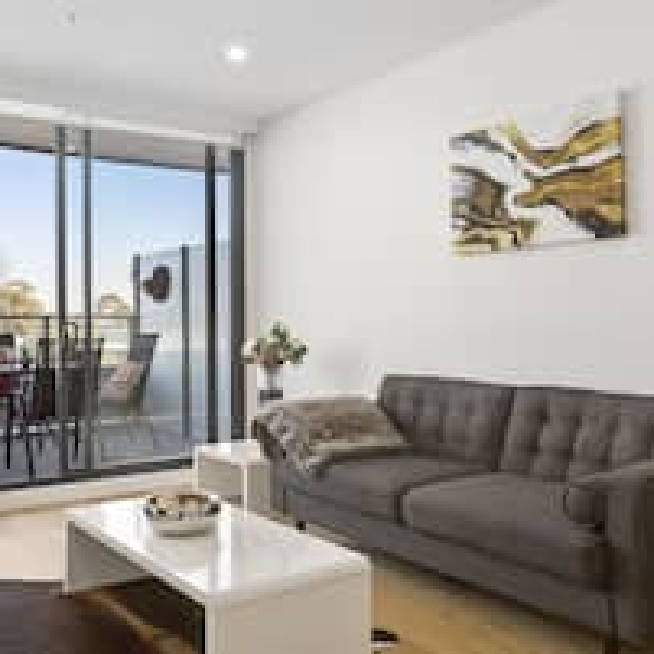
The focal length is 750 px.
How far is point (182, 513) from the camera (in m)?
2.430
